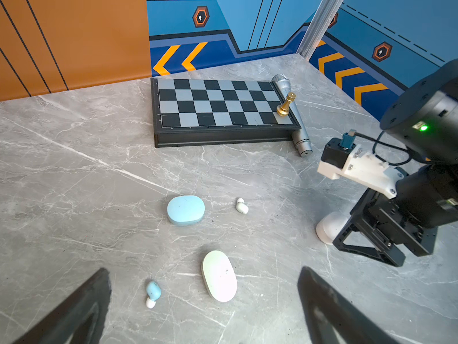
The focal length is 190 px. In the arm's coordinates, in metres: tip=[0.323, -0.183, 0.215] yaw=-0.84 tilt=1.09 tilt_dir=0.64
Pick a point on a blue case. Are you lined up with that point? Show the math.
Blue case: at (186, 209)
Spot straight below the gripper: (178, 303)
Gap right in the picture ≈ 0.002 m
Gap up in the picture ≈ 0.113 m
Picture right, in the arm's axes = (cos(yaw), sin(yaw)) = (cos(-0.84), sin(-0.84)) = (0.667, -0.745)
Picture up, in the arm's axes = (-sin(yaw), cos(yaw)) = (0.745, 0.667)
Move = gap right × picture right + gap up × picture up = 0.002 × (0.667, -0.745) + 0.113 × (0.745, 0.667) = (0.086, 0.074) m
New position = tip + move = (0.323, -0.183) + (0.086, 0.074) = (0.409, -0.109) m
Distance to move = √(0.086² + 0.074²) = 0.113 m
Lined up (within 0.02 m)? 0.113 ≥ 0.02, so no
